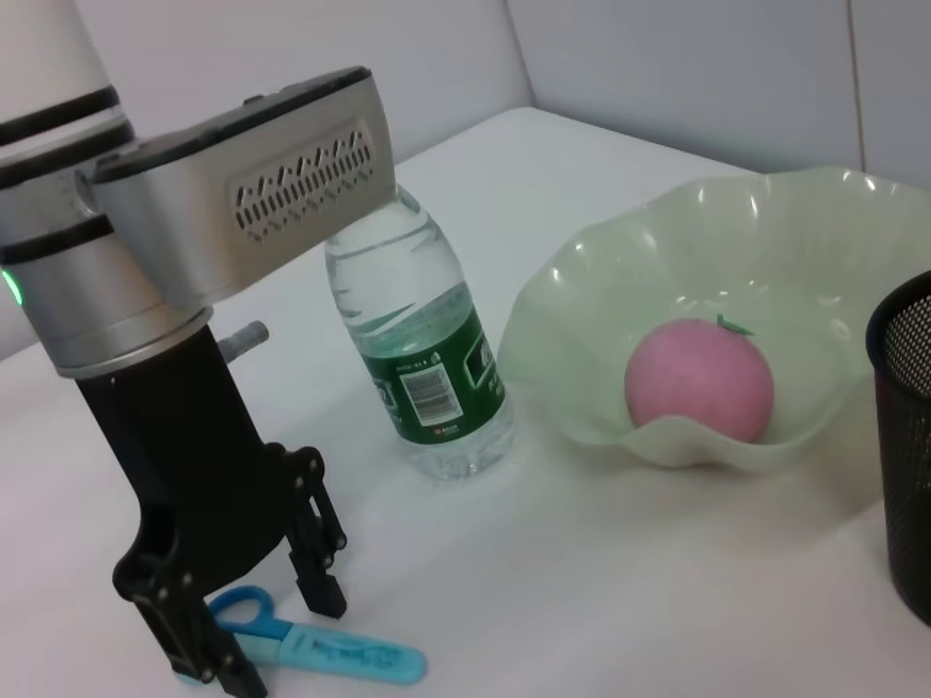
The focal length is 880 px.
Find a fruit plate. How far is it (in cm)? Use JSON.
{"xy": [582, 406], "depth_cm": 42.0}
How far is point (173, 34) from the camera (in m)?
0.745
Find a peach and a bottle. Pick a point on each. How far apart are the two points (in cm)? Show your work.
Peach: at (700, 381), depth ~ 36.3 cm
Bottle: at (421, 364), depth ~ 39.7 cm
Difference across the image ~ 11.7 cm
Depth difference = 39.7 - 36.3 = 3.4 cm
Straight-line distance = sqrt(difference across the image**2 + depth difference**2) = sqrt(11.7**2 + 3.4**2) = 12.2 cm
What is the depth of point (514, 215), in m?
0.673
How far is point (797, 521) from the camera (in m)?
0.355
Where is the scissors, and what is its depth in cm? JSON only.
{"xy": [313, 650], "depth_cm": 37.0}
